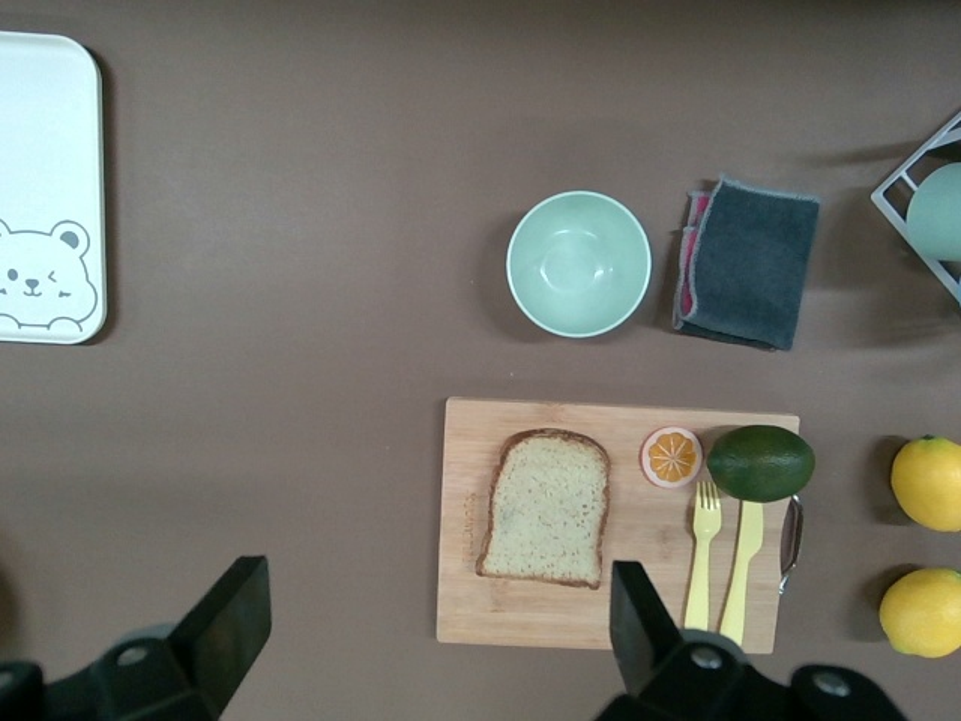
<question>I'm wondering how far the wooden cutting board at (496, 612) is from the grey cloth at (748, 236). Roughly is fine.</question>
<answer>about 418 millimetres</answer>
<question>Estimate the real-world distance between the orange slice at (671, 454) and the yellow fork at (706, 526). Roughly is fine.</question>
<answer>about 75 millimetres</answer>
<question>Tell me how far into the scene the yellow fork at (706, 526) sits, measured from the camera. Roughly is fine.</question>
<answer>about 536 millimetres</answer>
